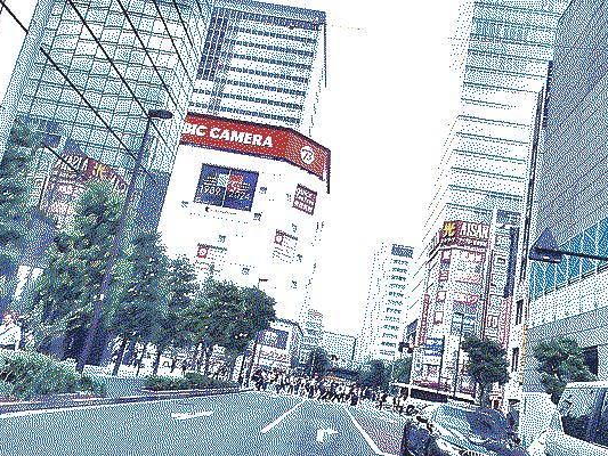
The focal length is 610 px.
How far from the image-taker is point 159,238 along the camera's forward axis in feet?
123

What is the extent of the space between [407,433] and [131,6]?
117ft

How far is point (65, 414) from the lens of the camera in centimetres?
1427

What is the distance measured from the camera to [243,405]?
27856 millimetres

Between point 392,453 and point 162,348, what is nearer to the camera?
point 392,453

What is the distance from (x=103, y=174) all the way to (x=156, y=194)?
10.7 metres

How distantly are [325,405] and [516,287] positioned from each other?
2966cm

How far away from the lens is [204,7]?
45.1m

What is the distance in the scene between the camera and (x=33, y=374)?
1645cm

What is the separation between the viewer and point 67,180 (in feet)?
129

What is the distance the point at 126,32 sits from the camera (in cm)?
4398

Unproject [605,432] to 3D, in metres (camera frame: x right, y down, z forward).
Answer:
(3.53, 2.40, 7.09)

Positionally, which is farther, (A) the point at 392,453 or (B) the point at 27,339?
(B) the point at 27,339

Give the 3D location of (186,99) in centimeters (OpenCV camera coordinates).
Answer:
(-928, -1015, 4882)

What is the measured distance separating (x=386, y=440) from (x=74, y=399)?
29.3 feet

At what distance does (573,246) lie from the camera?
153 ft

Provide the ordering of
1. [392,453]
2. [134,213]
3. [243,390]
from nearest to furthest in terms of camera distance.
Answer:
[392,453], [134,213], [243,390]

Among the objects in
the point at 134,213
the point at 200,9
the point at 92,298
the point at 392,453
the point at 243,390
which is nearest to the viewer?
the point at 392,453

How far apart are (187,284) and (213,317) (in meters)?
3.48

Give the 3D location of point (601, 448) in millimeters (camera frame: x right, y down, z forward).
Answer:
(3447, 2556, 7005)

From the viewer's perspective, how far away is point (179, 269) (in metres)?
45.4

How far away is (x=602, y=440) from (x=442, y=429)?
3.83 metres
